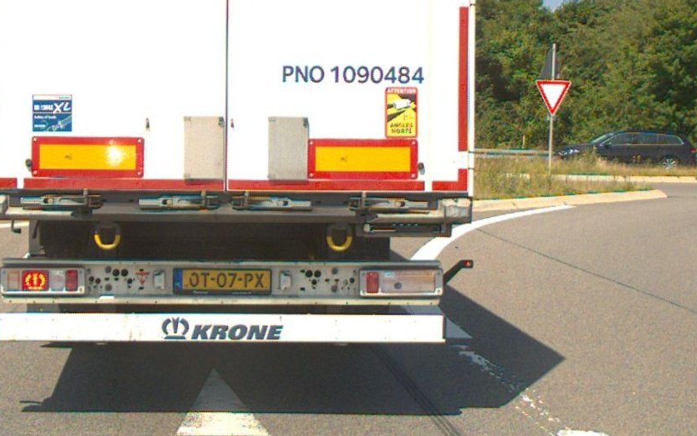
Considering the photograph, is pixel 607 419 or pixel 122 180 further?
pixel 607 419

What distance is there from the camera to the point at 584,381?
28.3ft

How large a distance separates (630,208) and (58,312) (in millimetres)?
19091

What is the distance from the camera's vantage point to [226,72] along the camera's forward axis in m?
7.11

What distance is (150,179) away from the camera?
6903mm

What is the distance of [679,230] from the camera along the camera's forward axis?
72.3 ft

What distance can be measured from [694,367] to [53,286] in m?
4.33

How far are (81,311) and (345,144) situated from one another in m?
2.68

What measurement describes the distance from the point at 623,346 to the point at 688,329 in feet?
3.94

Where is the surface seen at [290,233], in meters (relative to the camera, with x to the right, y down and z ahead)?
(-0.38, 0.10, 8.96)

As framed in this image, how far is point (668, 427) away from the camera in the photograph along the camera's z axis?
7.29 meters

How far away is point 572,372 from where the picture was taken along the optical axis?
8.86 m

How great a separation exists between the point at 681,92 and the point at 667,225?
35.2m

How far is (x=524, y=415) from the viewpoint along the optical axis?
24.6 ft

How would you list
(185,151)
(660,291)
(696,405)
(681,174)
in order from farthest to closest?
(681,174) → (660,291) → (696,405) → (185,151)

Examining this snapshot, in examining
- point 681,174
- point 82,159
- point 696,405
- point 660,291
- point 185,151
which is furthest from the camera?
point 681,174

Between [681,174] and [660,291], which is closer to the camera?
[660,291]

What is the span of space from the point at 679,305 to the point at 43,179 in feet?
23.1

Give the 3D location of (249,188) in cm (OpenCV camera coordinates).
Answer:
(-50, -14, 693)

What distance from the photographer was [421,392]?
25.7 feet

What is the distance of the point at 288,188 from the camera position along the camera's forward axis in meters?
6.97

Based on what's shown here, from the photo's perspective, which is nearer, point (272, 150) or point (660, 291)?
point (272, 150)

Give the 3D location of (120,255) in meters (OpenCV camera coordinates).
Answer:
(-1.48, 0.24, 8.83)
